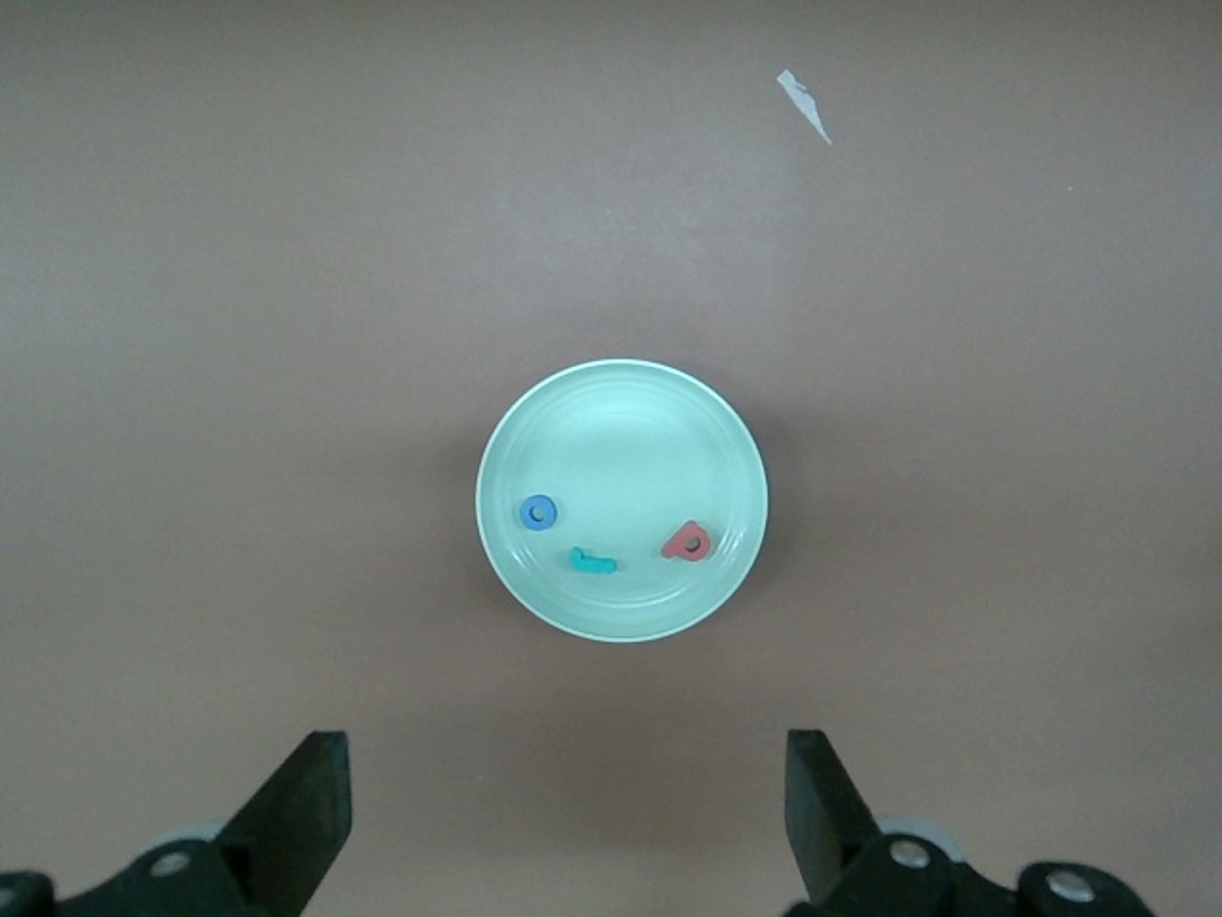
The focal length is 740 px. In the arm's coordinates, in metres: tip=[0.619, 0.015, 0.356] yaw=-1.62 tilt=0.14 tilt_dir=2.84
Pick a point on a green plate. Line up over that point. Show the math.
Green plate: pixel (621, 411)
Going straight down, the gripper lands at: (619, 440)
Error right in the picture ≈ 0.001 m
Error up in the picture ≈ 0.019 m
Picture right, in the arm's axes = (cos(yaw), sin(yaw)) = (cos(-1.62), sin(-1.62)) = (-0.049, -0.999)
Picture up, in the arm's axes = (-sin(yaw), cos(yaw)) = (0.999, -0.049)
Move = error right × picture right + error up × picture up = 0.001 × (-0.049, -0.999) + 0.019 × (0.999, -0.049) = (0.019, -0.002) m
Goal = tip + move = (0.619, 0.015) + (0.019, -0.002) = (0.638, 0.013) m
Length of the move = √(0.019² + (-0.002)²) = 0.019 m
Lined up to begin with (within 0.02 m)? 0.019 < 0.02, so yes
